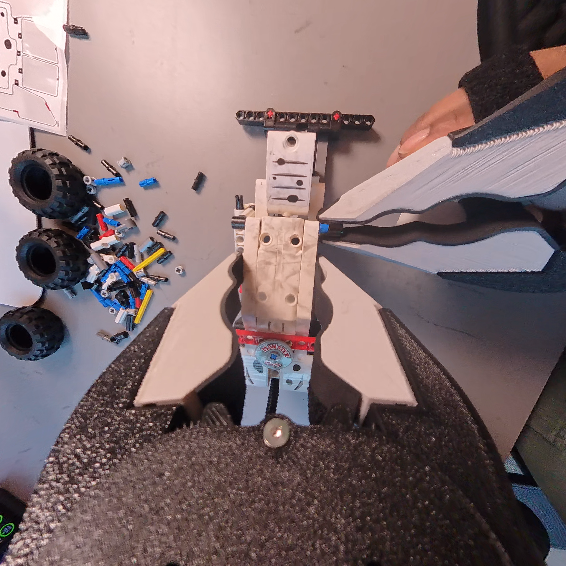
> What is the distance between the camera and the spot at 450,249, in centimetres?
About 11.4 centimetres
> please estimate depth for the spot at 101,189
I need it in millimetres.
About 217 millimetres
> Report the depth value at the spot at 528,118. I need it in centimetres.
About 7.8 centimetres
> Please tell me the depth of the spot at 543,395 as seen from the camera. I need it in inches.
About 8.4 inches
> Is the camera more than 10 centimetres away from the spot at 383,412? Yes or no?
No
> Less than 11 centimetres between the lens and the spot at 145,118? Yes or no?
No
